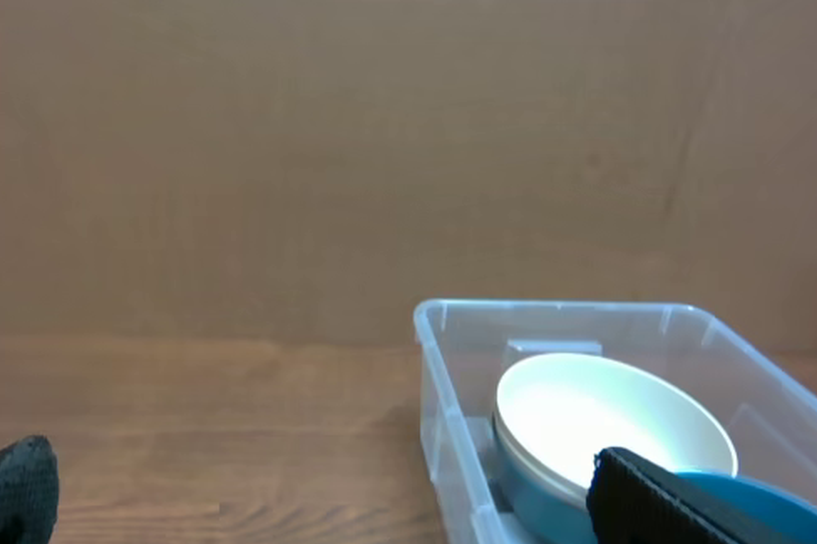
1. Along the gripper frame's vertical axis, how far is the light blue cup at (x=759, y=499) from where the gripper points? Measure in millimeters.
Move 110 mm down.
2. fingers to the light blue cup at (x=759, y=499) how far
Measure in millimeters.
Around 228 mm, I'd say.
